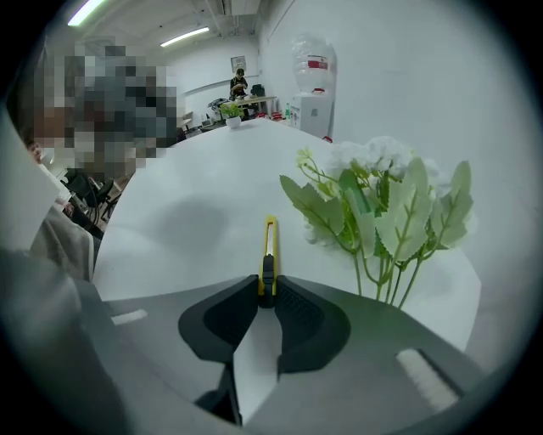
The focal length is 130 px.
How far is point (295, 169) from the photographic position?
0.230 m

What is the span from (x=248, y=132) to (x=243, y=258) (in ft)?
1.434

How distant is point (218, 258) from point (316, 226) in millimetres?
112

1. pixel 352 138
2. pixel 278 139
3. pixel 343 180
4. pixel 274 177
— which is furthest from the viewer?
pixel 352 138

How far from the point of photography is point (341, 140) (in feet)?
2.838

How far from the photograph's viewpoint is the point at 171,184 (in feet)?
0.795

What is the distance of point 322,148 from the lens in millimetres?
280

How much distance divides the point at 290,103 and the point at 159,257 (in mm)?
1396

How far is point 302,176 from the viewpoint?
215 millimetres

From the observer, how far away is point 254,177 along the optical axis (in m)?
0.223

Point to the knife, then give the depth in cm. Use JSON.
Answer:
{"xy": [269, 246], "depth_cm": 13.7}

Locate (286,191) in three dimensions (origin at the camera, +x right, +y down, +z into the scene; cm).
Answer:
(1.6, -2.2, 12.0)

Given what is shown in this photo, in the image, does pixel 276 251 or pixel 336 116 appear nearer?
pixel 276 251

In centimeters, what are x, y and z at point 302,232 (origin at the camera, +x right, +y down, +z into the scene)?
(3.8, 2.1, 14.7)

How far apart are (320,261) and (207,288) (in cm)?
12.0

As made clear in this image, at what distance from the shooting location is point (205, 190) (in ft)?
0.703

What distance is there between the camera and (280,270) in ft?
0.399

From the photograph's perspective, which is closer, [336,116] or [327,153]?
[327,153]
